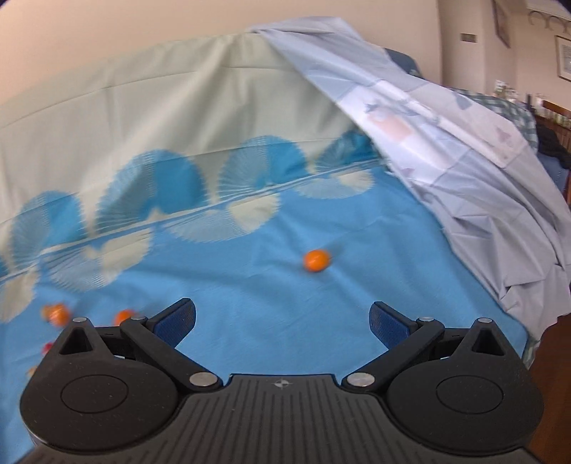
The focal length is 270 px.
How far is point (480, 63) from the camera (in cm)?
96.1
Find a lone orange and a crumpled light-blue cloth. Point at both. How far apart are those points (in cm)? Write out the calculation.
Lone orange: at (316, 261), depth ≈ 41.0 cm
Crumpled light-blue cloth: at (464, 171), depth ≈ 48.4 cm
Gap in the image plane ≈ 39.9 cm
Depth gap = 48.4 - 41.0 = 7.4 cm
Straight-line distance = √(gap in the image plane² + depth gap²) = √(39.9² + 7.4²) = 40.6 cm
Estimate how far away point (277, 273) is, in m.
0.417
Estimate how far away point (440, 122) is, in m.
0.481
